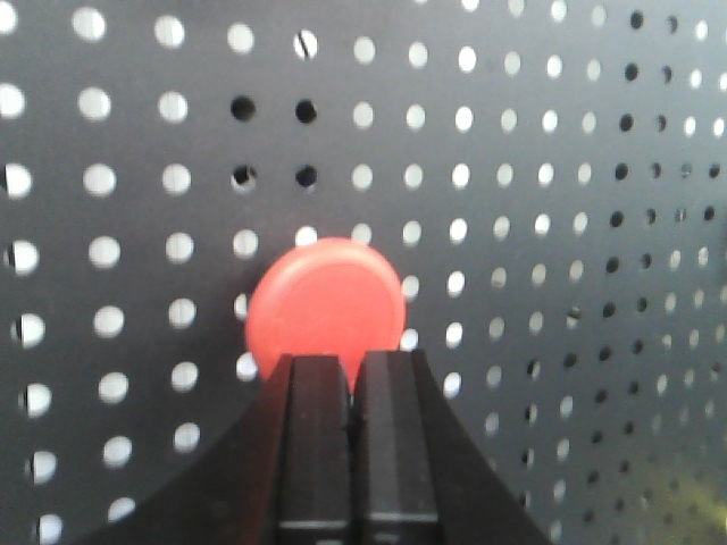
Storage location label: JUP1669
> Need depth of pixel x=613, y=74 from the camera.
The distance from the camera to pixel x=613, y=74 comes out to 19.2 centimetres.
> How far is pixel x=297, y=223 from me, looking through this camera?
Relative to the camera, pixel x=297, y=223 sits at a depth of 16.0 centimetres.
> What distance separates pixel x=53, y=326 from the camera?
The depth of pixel x=53, y=326 is 13.5 centimetres.
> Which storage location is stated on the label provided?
The stated storage location is JUP1669.
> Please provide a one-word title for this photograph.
Pegboard
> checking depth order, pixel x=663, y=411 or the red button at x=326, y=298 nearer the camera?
Between pixel x=663, y=411 and the red button at x=326, y=298, the one closer to the camera is the red button at x=326, y=298.
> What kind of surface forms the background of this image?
The background is a dark panel perforated with rows of round holes.
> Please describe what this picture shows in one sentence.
A round red object is seen against a dark panel with rows of round holes, with the dark jaws of a gripper in front of it and a blurry yellowish patch at the lower right.
